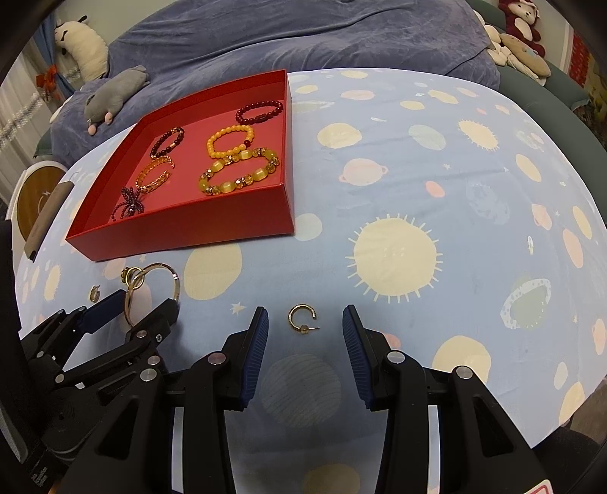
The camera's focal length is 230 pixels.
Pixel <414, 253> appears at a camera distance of 6.1 inches.
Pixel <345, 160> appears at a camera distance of 8.1 inches.
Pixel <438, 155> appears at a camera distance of 7.8 inches.
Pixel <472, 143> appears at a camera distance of 8.1 inches.
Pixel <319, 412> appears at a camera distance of 4.5 inches.
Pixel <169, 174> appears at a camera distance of 9.2 inches.
